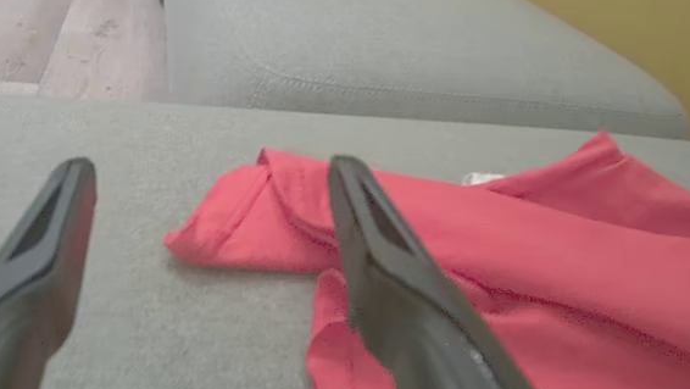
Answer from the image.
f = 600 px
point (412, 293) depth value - 8.2 cm.
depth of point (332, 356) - 22.3 cm.
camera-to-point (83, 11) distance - 147.0 cm.
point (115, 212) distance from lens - 26.2 cm.
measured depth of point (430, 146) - 41.1 cm.
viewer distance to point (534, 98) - 67.2 cm.
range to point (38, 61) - 116.0 cm.
